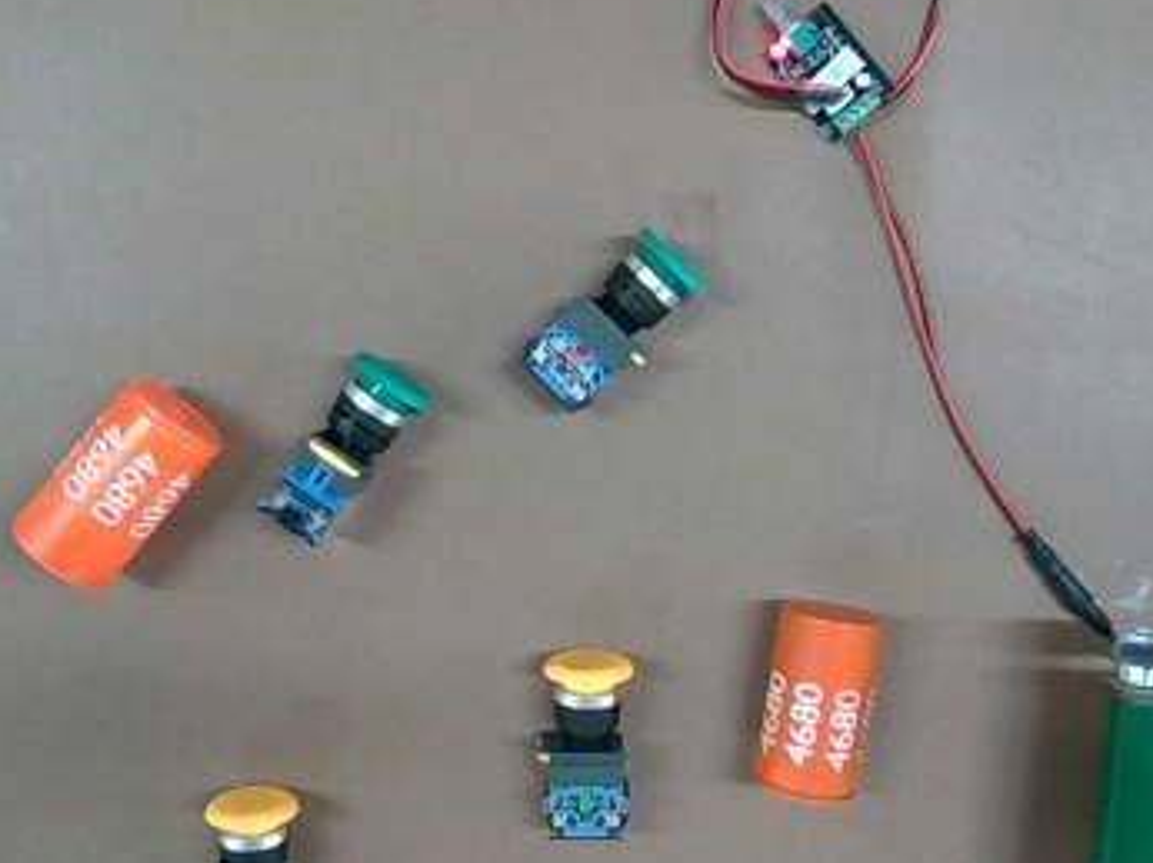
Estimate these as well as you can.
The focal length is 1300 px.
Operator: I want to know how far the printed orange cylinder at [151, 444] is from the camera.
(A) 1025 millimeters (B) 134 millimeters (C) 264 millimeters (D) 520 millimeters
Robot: (D)
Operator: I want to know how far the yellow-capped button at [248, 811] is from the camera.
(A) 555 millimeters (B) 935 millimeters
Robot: (A)
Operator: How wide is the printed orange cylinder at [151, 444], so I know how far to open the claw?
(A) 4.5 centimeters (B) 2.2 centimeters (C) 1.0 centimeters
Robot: (A)
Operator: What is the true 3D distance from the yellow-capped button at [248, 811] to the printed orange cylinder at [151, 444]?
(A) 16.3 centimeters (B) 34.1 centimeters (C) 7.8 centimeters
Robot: (A)
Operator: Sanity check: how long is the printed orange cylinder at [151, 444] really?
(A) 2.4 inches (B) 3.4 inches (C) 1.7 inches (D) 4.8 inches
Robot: (B)
